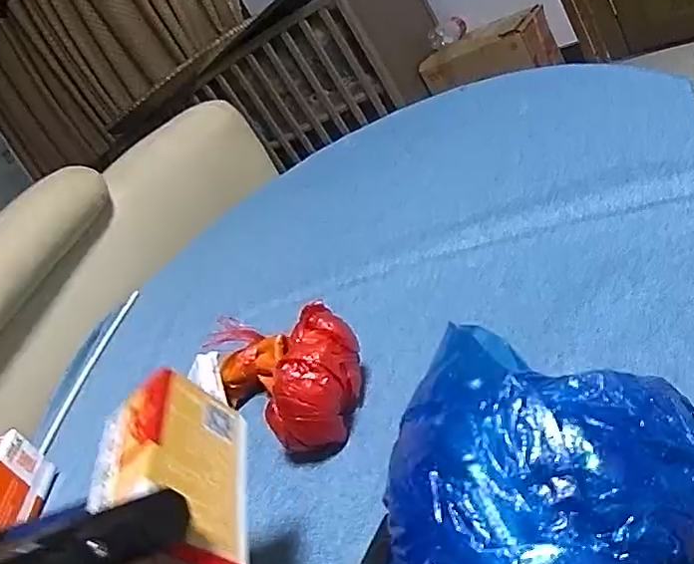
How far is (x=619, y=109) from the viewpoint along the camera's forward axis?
0.47 m

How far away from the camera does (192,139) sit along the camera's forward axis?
111.5cm

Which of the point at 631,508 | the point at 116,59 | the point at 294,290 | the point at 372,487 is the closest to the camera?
the point at 631,508

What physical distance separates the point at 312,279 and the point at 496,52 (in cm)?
191.0

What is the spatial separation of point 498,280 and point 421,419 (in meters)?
0.27

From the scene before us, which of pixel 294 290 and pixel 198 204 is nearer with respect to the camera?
pixel 294 290

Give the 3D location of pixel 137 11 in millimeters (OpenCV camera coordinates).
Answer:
(-1264, -1494, 3067)

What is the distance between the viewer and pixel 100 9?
3122 millimetres

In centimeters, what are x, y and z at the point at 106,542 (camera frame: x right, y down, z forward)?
(-7.9, 7.4, 16.7)

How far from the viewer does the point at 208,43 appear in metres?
3.07

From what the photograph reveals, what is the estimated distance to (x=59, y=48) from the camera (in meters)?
3.39

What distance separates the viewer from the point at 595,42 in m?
2.36

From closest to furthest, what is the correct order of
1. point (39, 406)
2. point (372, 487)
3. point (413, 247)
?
point (372, 487) → point (413, 247) → point (39, 406)

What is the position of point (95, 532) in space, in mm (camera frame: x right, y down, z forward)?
(-82, 70, 166)

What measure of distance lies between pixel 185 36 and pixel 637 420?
11.207ft

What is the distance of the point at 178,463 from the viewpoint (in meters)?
0.21

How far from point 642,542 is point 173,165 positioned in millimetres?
1079

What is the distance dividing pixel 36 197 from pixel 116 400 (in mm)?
427

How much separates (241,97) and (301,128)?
0.29 m

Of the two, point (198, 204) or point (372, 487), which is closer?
point (372, 487)

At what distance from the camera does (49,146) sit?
3.94 meters

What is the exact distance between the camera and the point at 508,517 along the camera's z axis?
89 mm

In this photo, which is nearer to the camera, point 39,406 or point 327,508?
point 327,508
